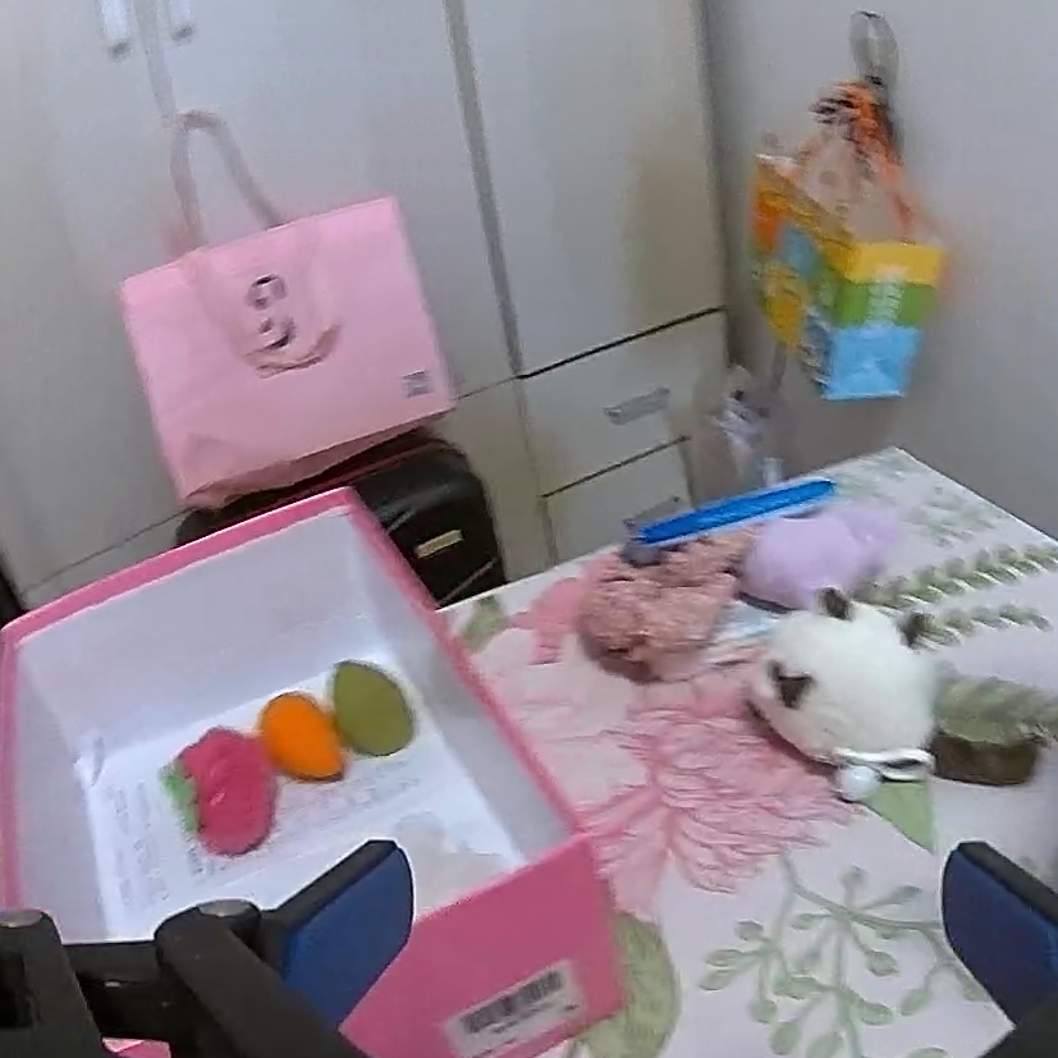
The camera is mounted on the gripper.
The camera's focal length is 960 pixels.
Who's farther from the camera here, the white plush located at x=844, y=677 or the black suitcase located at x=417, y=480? The black suitcase is deeper.
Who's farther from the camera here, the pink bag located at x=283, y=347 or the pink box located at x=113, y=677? The pink bag is deeper.
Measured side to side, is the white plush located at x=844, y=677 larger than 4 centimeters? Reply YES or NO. YES
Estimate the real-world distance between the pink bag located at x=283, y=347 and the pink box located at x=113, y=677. Close to 56.4 centimeters.
